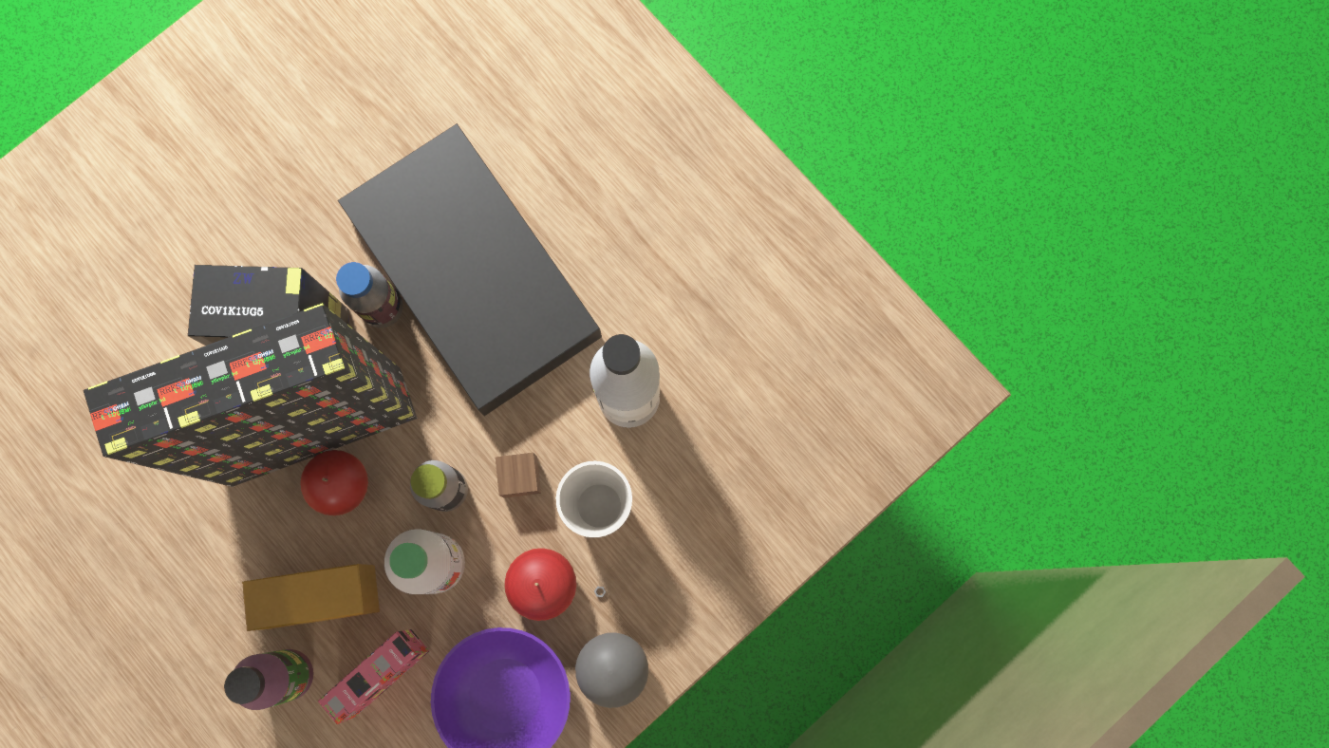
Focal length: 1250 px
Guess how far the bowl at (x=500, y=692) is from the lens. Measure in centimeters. 116.3 centimeters.
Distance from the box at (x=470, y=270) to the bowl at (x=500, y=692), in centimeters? 39.7 centimeters.
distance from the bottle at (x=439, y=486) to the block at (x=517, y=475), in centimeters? 8.6 centimeters.
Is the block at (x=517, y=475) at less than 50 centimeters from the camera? No.
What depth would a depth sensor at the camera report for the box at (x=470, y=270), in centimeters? 119.1 centimeters.
